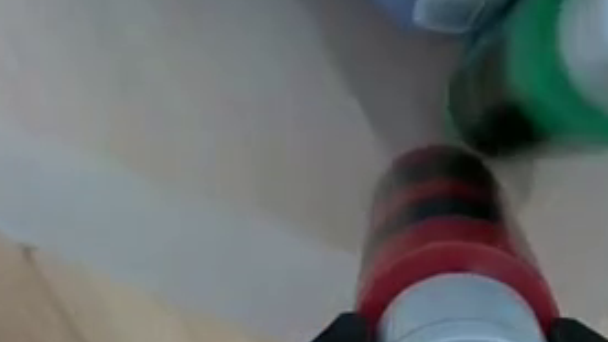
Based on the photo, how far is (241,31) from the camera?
0.196 meters

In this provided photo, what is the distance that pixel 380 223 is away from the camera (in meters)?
0.131

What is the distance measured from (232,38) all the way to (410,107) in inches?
1.99

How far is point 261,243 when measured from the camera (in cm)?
19.7

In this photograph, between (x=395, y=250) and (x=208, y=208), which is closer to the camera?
(x=395, y=250)

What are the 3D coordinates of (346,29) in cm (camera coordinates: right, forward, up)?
(1.2, 19.2, 3.7)

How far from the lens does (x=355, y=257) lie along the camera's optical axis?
0.194 metres

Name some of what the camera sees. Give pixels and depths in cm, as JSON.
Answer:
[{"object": "red paint bottle", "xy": [432, 243], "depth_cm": 10.2}]

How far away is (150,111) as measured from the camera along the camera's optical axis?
0.200 meters

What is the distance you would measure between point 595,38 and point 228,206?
128 mm

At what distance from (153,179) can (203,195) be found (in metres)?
0.014

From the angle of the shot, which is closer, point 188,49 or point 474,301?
point 474,301

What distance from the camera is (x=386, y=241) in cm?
11.8

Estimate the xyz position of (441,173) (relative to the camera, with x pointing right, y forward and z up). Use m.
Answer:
(0.028, 0.140, 0.000)

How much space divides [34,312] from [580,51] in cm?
16.9

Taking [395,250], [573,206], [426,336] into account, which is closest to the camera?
[426,336]

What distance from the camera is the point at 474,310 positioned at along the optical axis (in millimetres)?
88

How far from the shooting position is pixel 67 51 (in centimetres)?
20.2
